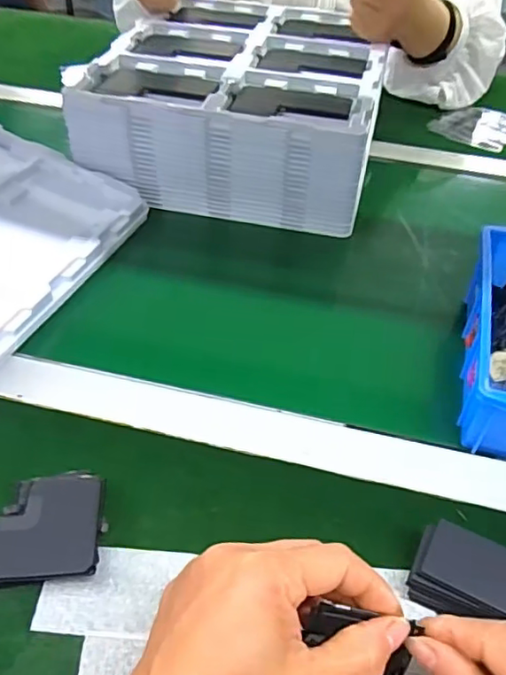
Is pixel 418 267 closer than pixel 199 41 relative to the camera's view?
Yes

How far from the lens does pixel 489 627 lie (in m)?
0.220

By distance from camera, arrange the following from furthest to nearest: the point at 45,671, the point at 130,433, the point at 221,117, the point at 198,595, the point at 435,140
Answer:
the point at 435,140, the point at 221,117, the point at 130,433, the point at 45,671, the point at 198,595

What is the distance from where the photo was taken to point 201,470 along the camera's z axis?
14.54 inches

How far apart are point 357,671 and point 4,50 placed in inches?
39.79

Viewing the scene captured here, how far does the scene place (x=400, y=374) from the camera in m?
0.483

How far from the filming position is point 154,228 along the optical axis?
0.593 meters

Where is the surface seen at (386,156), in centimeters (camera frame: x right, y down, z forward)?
(15.7, -20.9, 69.9)

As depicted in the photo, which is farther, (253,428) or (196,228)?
(196,228)

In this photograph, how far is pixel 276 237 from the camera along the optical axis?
60.8 cm

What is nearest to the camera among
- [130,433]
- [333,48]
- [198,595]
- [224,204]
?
[198,595]

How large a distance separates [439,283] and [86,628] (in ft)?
1.333

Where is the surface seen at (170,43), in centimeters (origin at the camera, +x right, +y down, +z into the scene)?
(-9.0, -32.0, 67.3)

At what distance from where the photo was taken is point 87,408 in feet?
1.338

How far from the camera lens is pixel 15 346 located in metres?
0.441

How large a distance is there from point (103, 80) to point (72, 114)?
6.4 cm

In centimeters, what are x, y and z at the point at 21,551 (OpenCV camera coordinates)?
(-12.8, 11.8, 31.1)

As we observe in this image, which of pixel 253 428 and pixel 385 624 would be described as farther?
pixel 253 428

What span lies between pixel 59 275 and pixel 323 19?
498 mm

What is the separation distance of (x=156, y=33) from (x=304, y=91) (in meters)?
0.211

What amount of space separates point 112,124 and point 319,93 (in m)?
0.201

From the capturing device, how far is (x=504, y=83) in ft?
2.716

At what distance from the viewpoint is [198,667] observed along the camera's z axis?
0.647 ft
